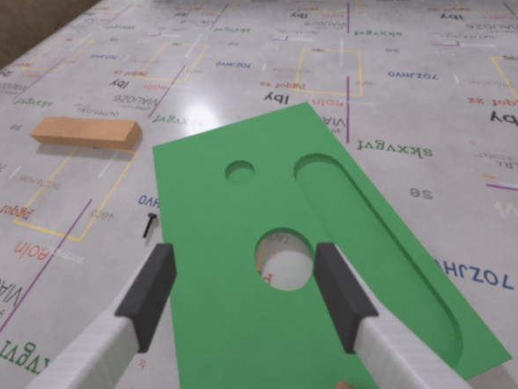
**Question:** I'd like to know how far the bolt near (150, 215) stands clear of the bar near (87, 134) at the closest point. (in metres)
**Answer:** Roughly 0.082 meters

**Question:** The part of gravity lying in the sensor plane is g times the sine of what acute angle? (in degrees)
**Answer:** Roughly 28°

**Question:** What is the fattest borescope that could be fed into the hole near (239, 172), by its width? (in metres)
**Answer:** Roughly 0.025 meters

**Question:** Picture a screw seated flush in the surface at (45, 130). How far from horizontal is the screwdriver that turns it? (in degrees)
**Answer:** Roughly 88°

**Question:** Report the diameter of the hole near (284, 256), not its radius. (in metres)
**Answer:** Roughly 0.039 meters

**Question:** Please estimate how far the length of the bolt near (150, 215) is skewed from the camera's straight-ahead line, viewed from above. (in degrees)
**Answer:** Roughly 7°

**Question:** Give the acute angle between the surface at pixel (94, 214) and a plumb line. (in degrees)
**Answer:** Roughly 90°

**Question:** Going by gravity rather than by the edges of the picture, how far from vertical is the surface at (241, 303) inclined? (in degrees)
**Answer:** Roughly 90°

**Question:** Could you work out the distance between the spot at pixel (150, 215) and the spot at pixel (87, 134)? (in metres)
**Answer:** Roughly 0.121 meters

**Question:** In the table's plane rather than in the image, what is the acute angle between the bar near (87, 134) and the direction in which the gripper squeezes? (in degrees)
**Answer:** Roughly 9°

